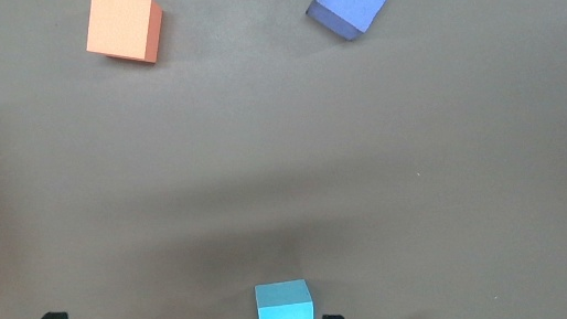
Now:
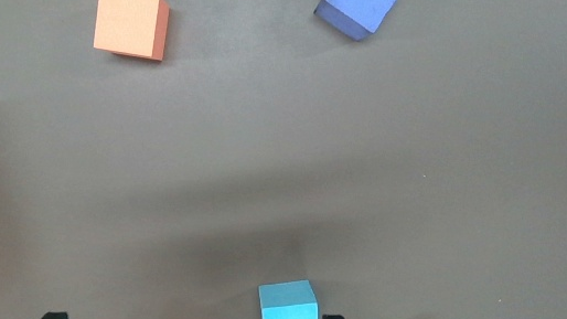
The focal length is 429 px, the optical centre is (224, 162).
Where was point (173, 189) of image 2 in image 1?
[169, 190]
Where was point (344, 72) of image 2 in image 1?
[337, 72]
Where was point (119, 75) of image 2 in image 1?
[113, 78]
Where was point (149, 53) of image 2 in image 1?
[142, 55]
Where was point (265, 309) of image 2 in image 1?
[261, 309]
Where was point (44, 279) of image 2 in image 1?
[42, 282]
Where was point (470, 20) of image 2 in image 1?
[461, 18]
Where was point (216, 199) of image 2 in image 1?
[212, 199]
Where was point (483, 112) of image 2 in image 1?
[476, 109]
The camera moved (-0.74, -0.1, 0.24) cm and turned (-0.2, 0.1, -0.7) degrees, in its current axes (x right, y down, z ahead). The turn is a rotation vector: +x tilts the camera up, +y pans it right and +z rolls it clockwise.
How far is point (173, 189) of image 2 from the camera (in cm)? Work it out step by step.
Same point in image 1: (169, 190)
Lens distortion: small
Without the rotation = (169, 190) rotated by (0.2, -0.1, 0.7) degrees = (168, 188)
Parallax in x = 168 − 173 = -5 px, too small to triangulate
Estimated depth ≈ 51.2 cm
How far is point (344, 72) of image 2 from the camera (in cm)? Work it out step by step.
Same point in image 1: (337, 72)
Lens distortion: small
Without the rotation = (337, 72) rotated by (0.2, -0.1, 0.7) degrees = (337, 72)
Parallax in x = 337 − 344 = -7 px, too small to triangulate
Estimated depth ≈ 48.6 cm
